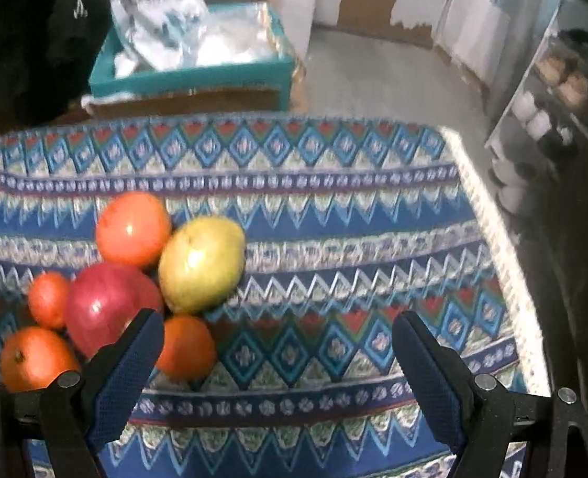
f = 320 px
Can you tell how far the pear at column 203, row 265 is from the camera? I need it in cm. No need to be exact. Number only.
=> 21
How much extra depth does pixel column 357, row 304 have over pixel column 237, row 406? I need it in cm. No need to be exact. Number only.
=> 6
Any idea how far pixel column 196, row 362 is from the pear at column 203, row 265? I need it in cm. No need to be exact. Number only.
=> 6
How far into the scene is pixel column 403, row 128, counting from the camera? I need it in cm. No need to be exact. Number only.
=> 35
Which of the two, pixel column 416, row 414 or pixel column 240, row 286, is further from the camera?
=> pixel column 240, row 286
